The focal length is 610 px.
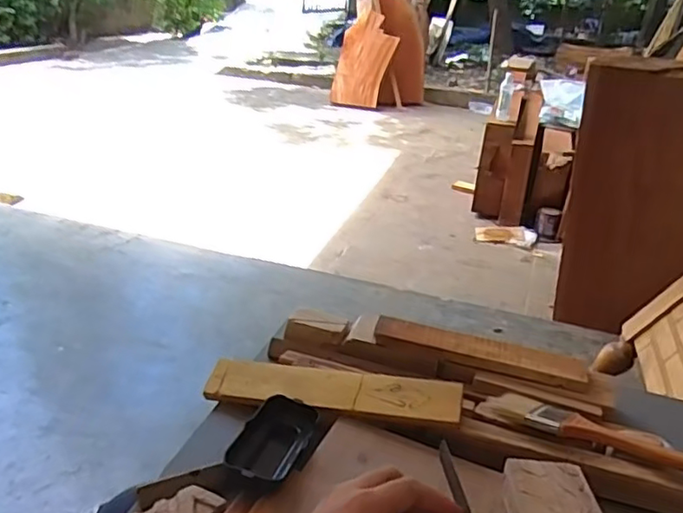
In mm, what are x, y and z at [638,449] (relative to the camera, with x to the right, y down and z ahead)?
(248, 161, 510)

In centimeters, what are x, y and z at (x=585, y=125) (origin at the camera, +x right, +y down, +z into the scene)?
(64.0, -34.5, 160.0)

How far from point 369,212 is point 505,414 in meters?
2.475

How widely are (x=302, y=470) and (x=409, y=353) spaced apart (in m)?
0.191

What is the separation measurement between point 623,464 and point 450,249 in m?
2.244

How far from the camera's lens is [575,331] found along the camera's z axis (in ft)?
5.788

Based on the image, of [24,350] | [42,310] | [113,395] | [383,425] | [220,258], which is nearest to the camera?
[383,425]

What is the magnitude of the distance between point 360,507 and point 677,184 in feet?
4.966

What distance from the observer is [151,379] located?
1.472 m

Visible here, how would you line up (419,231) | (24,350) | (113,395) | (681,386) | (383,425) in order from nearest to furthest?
(383,425) < (681,386) < (113,395) < (24,350) < (419,231)

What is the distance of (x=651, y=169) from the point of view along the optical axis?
1.577 metres

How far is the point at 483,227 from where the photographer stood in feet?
9.510

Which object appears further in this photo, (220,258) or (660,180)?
(220,258)

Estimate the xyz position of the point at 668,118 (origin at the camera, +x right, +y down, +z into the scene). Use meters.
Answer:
(0.808, -0.342, 1.506)

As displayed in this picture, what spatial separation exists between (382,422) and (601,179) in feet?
4.382

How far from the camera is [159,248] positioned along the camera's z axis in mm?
2004

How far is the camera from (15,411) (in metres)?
1.302

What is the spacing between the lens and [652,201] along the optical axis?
1609 mm

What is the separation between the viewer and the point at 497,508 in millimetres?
478

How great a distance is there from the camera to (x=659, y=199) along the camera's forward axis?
1600 mm

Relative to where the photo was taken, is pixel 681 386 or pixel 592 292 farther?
pixel 592 292

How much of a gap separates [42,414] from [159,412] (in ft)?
0.781

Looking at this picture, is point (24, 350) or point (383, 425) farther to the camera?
point (24, 350)
